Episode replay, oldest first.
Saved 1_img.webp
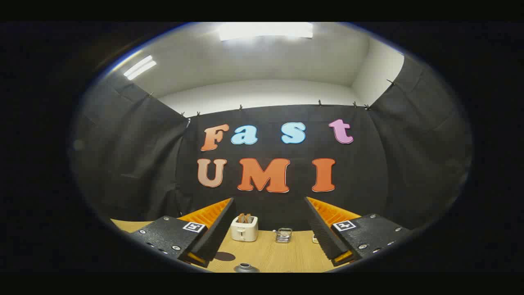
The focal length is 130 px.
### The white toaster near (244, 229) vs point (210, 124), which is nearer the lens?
The white toaster near (244, 229)

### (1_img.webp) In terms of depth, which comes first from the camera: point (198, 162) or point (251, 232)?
Point (251, 232)

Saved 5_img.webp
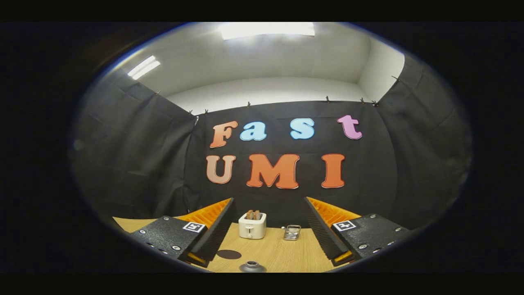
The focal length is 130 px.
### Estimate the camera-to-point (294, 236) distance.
0.638m

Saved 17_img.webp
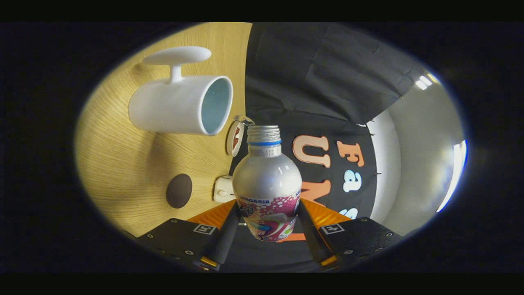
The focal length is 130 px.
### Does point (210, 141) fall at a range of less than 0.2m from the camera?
No

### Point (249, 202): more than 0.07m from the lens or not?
Yes

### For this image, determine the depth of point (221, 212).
0.112m

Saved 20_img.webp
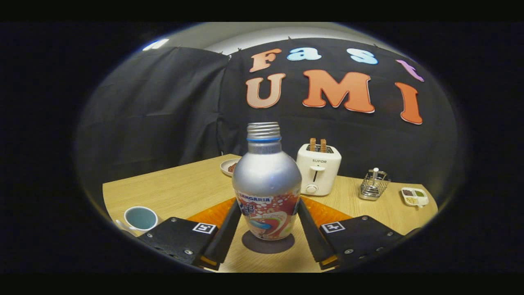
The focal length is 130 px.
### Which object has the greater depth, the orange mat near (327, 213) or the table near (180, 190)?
The table

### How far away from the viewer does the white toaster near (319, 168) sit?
0.344m

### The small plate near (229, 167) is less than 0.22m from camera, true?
No

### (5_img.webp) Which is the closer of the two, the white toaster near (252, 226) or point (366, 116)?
The white toaster near (252, 226)

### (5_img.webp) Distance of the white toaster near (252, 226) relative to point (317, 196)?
0.497m

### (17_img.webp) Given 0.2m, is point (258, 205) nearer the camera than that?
Yes

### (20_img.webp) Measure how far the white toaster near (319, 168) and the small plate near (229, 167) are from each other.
0.353m

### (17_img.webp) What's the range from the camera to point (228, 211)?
0.116m

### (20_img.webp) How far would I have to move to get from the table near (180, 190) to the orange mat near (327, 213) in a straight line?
0.399m

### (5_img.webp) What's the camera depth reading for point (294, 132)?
1.006m

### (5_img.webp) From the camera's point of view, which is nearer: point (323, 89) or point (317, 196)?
Point (317, 196)

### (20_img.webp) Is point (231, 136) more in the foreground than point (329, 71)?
No

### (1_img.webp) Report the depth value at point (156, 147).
0.843m

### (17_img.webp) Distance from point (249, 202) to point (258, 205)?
0.008m

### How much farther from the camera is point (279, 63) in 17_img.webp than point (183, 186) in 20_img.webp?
0.212m

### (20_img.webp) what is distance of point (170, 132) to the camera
0.648m

